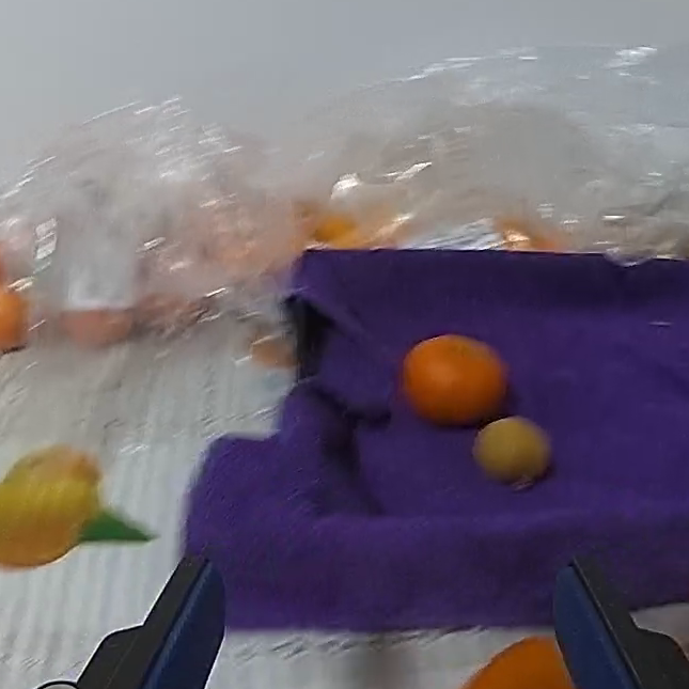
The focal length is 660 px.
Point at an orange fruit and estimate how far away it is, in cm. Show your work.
Pixel: (451, 376)
Edges: (401, 380), (506, 380)
Size in the image = 506 − 401 = 105 px
Physical size ≈ 4.3 cm
Depth = focal length × physical size / size in the image = 660 × 4.3 / 105 = 27.0 cm
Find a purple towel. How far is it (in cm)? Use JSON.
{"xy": [361, 516], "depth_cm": 19.3}
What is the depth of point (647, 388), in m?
0.303
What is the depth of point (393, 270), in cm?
34.2
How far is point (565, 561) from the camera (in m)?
0.183
